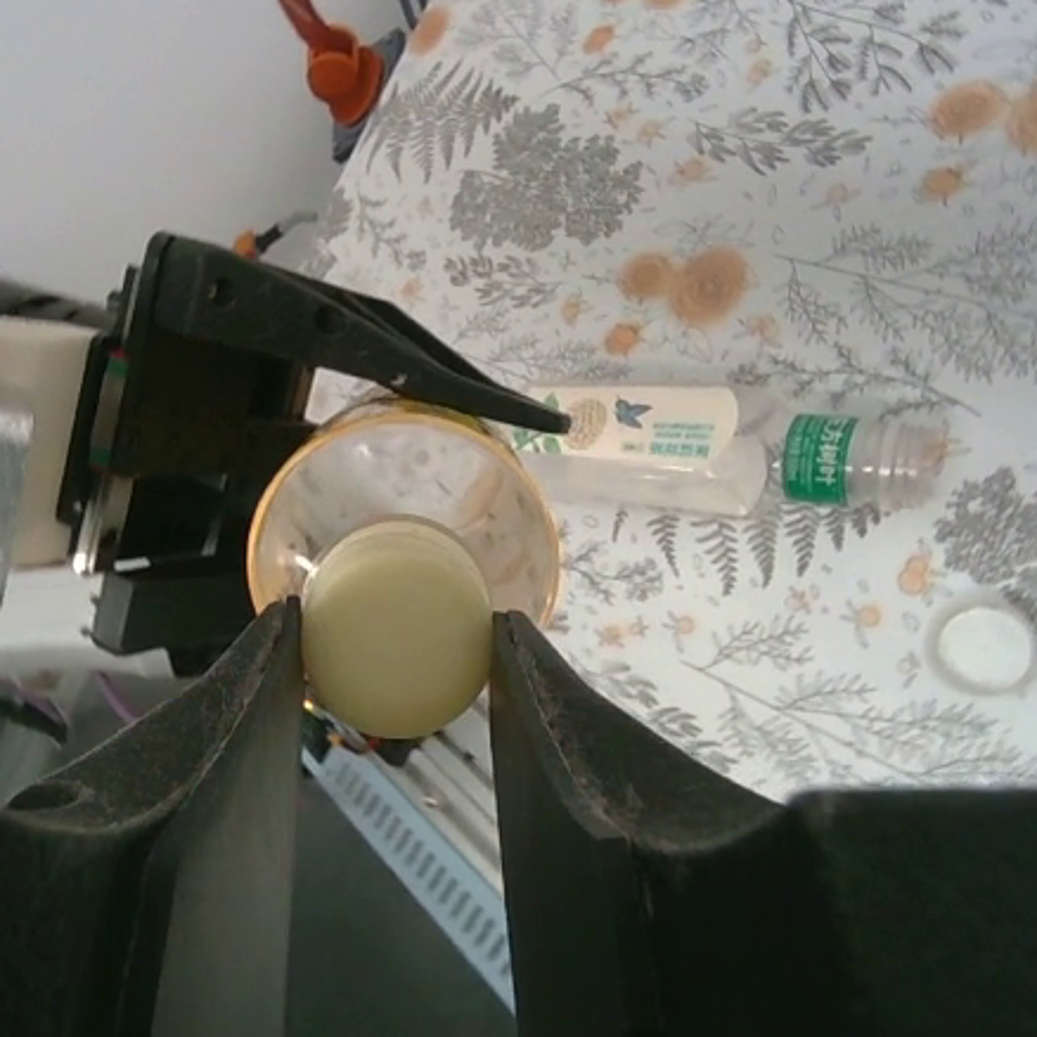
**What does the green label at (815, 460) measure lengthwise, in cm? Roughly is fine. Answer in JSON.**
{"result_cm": 4}

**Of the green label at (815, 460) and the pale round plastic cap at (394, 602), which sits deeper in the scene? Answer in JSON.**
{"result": "green label"}

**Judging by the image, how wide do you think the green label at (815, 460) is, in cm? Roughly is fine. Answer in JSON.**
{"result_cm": 3}

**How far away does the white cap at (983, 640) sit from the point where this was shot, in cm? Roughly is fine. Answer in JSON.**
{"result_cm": 39}

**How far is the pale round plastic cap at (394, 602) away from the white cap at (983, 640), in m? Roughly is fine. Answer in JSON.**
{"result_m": 0.35}

